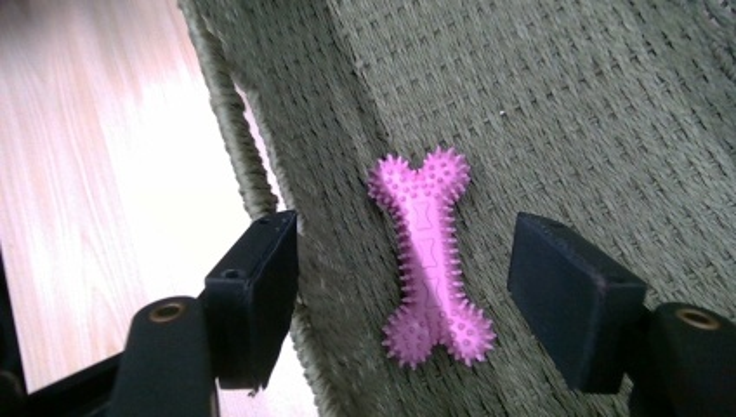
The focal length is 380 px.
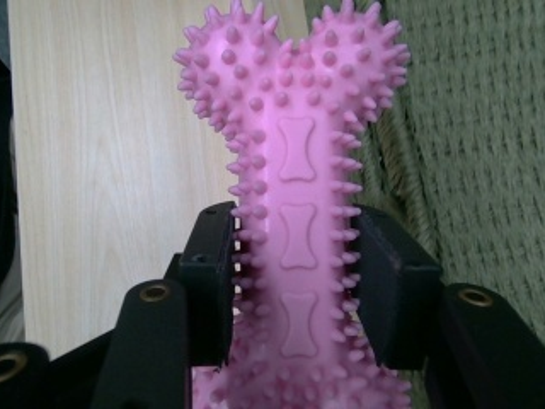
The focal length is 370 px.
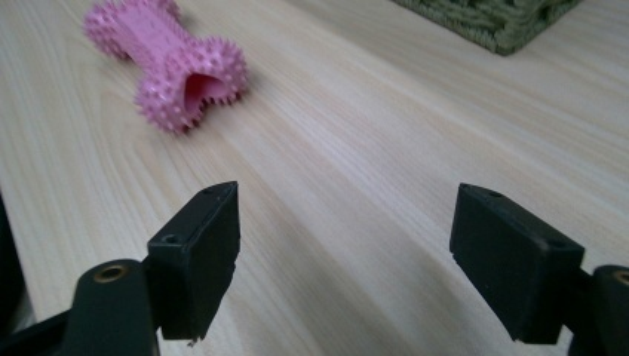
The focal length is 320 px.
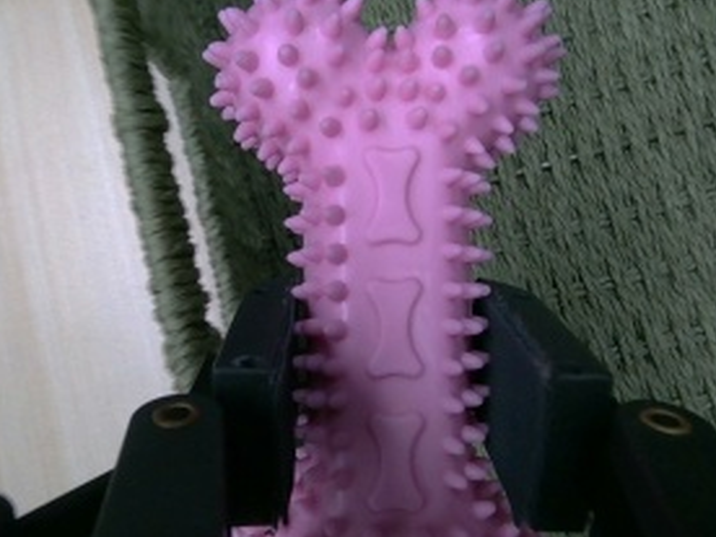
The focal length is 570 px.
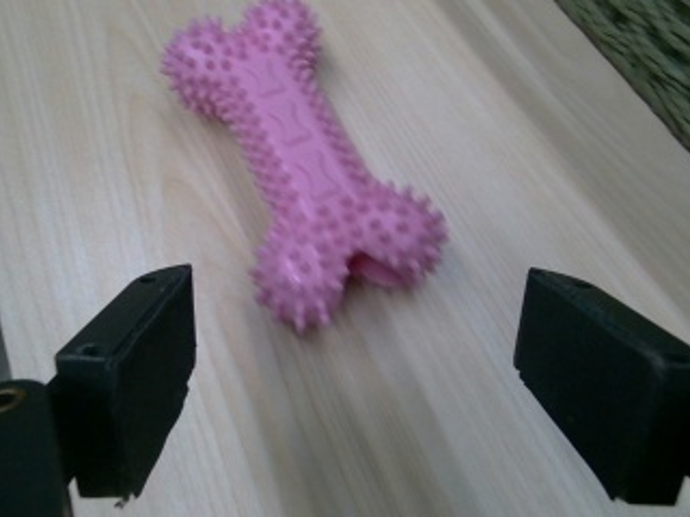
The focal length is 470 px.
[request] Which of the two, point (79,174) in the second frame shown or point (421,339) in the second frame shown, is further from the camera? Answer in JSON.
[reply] {"result": "point (79,174) in the second frame shown"}
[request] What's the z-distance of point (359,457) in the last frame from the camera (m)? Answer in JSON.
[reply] {"result_m": 0.137}
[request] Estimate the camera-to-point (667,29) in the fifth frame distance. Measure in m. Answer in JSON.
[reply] {"result_m": 0.167}
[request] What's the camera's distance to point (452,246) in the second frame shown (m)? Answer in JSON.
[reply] {"result_m": 0.261}
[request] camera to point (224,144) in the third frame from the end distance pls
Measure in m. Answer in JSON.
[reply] {"result_m": 0.163}
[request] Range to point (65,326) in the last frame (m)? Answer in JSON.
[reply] {"result_m": 0.148}
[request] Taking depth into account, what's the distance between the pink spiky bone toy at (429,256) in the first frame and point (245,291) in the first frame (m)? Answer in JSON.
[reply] {"result_m": 0.144}
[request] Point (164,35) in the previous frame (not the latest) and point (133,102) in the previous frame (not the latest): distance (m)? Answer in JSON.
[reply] {"result_m": 0.049}
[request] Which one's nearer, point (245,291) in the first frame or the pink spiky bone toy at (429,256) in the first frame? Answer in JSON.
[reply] {"result": "point (245,291) in the first frame"}
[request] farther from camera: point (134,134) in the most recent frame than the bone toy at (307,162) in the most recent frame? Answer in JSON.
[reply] {"result": true}
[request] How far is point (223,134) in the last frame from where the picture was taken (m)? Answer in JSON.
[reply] {"result_m": 0.176}
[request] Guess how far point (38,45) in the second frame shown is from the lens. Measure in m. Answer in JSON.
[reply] {"result_m": 0.295}
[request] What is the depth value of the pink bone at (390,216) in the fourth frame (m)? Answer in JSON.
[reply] {"result_m": 0.075}
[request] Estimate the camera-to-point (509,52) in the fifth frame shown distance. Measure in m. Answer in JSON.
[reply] {"result_m": 0.192}
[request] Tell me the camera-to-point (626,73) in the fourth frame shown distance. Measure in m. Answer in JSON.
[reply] {"result_m": 0.225}
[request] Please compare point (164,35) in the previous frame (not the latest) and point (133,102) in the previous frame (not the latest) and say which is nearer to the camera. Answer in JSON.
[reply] {"result": "point (133,102) in the previous frame (not the latest)"}
